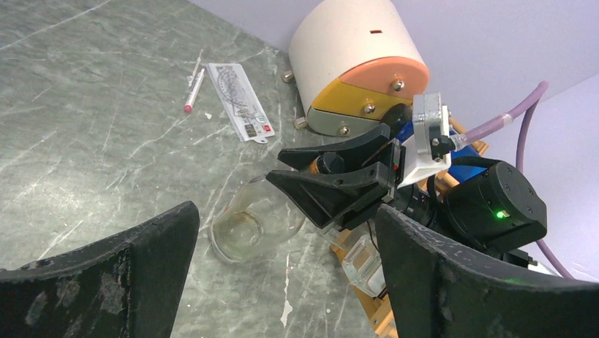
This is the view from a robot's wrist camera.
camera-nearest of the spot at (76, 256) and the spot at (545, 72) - the spot at (76, 256)
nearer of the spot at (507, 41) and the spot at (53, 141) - the spot at (53, 141)
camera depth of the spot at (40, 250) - 359 mm
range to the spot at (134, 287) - 91 mm
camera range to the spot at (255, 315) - 462 mm
